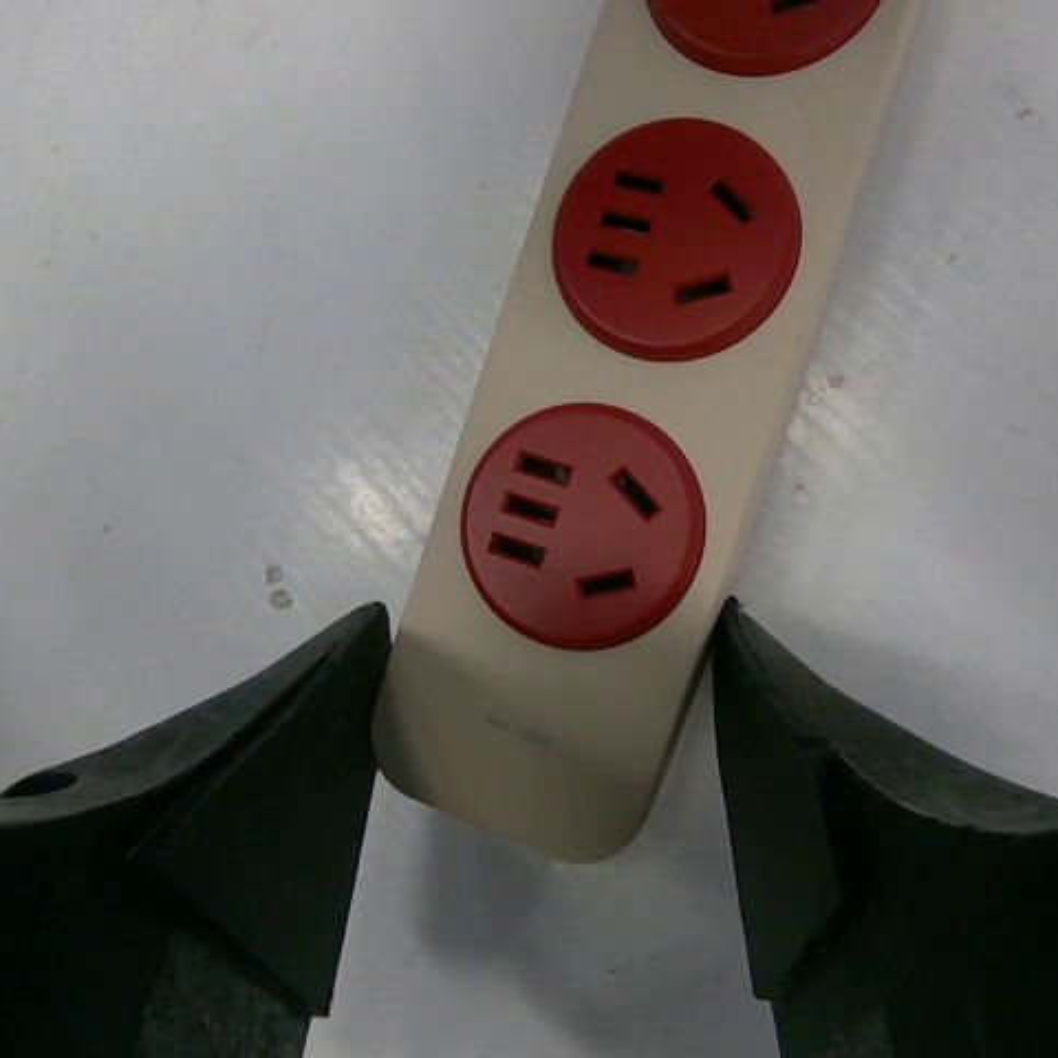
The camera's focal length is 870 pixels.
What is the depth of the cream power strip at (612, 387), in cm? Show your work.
Actual size ~ 4.6 cm
Opposite edges: (492, 348), (779, 442)
Apparent size = sqrt((779 - 492)**2 + (442 - 348)**2) = 302 px
Distance = focal length * actual size / apparent size = 870 * 4.6 / 302 = 13.3 cm
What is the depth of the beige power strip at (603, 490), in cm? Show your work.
Actual size ~ 11.7 cm
Opposite edges: (491, 830), (740, 78)
Apparent size = sqrt((740 - 491)**2 + (830 - 78)**2) = 792 px
Distance = focal length * actual size / apparent size = 870 * 11.7 / 792 = 12.9 cm
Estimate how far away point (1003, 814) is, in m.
0.07
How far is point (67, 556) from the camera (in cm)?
18.1
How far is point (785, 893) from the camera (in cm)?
9.1
